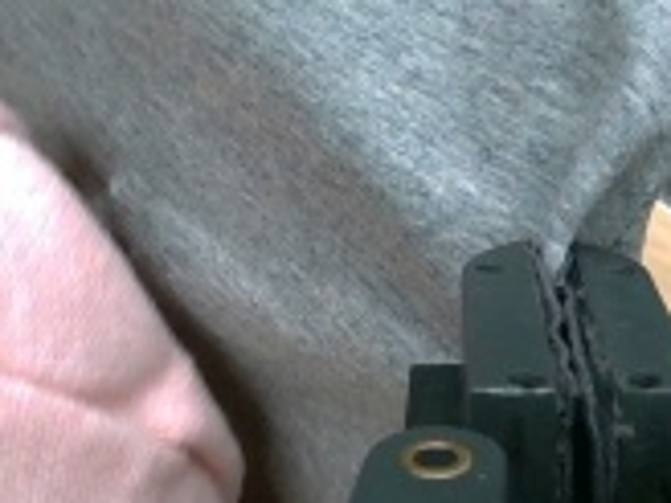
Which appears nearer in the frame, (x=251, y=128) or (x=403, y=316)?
(x=403, y=316)

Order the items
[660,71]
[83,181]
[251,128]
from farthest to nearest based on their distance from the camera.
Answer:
1. [83,181]
2. [251,128]
3. [660,71]

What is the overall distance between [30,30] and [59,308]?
0.204ft

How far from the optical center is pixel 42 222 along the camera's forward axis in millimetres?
145

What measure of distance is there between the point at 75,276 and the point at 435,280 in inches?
2.54

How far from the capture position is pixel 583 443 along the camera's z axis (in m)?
0.079

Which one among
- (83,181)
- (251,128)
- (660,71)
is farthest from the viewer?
(83,181)

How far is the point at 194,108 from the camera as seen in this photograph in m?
0.149

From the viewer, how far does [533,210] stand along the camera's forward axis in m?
0.101

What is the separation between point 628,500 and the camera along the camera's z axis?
0.071 metres

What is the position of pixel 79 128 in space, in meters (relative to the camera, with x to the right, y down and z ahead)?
(-0.047, -0.023, 0.177)

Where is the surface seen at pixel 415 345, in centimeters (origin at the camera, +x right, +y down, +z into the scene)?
(1.1, 1.2, 11.5)

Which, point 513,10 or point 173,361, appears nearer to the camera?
point 513,10

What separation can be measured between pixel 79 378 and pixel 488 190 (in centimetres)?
7.3

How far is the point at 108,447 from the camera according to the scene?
5.55 inches

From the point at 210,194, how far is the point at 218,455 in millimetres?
44

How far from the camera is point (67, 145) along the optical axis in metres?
0.180

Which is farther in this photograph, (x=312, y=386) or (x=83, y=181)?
(x=83, y=181)

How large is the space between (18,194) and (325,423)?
0.059 meters

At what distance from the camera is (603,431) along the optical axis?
2.92 inches

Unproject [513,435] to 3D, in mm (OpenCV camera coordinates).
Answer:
(15, 16, 74)

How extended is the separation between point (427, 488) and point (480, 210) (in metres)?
0.045

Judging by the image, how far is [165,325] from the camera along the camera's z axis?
17.1cm
